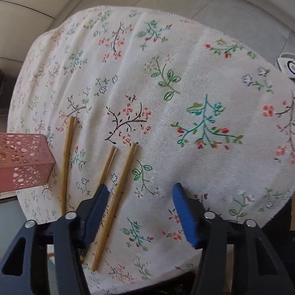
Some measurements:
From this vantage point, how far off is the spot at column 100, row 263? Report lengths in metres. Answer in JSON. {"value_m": 0.173}
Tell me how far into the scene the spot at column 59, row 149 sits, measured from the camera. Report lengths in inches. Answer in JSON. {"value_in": 7.5}
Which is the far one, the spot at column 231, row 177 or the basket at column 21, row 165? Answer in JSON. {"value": "basket at column 21, row 165"}
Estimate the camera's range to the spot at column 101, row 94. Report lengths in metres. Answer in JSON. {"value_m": 0.152}
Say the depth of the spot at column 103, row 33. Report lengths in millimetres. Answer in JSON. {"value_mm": 150}
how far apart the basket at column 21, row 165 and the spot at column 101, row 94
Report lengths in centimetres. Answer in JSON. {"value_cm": 14.6}
